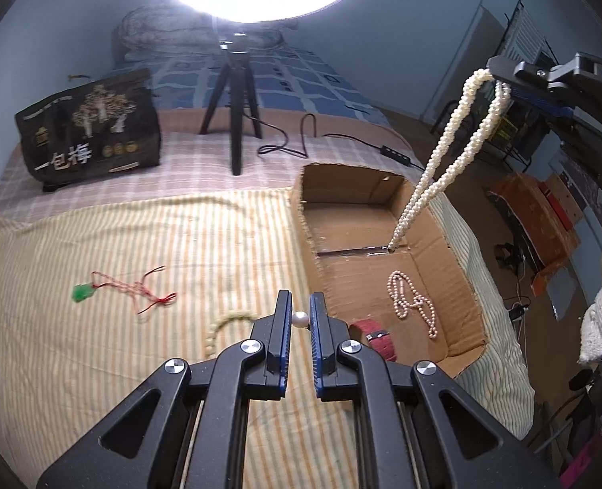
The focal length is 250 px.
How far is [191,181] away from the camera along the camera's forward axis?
0.304 meters

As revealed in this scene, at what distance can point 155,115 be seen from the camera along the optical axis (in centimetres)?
25.8

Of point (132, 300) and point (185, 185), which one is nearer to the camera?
point (132, 300)

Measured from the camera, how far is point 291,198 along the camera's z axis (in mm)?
298

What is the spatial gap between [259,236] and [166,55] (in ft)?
3.213

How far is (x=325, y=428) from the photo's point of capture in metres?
0.178

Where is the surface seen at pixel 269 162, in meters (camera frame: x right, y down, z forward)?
(-0.048, -0.128, 0.367)

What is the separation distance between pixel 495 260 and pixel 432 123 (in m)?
1.505

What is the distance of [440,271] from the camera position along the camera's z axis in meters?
0.272

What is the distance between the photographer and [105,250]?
21.4cm

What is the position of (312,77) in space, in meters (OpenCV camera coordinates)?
(0.046, -0.633, 0.777)

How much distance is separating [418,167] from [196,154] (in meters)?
0.448

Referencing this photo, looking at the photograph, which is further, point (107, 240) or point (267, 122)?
point (267, 122)

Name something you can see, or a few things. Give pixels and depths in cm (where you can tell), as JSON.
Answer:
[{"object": "cream bead bracelet", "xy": [226, 328]}, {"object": "cardboard box", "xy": [433, 226], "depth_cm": 28.4}, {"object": "red watch strap", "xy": [376, 338], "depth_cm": 17.7}, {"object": "black snack bag", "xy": [91, 124]}, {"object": "pink bead necklace", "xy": [412, 304]}, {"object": "single white pearl", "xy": [300, 318]}]

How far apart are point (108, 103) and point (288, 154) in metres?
0.297

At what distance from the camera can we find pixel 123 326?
181mm

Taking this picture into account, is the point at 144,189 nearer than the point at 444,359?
No

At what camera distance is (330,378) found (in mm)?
70
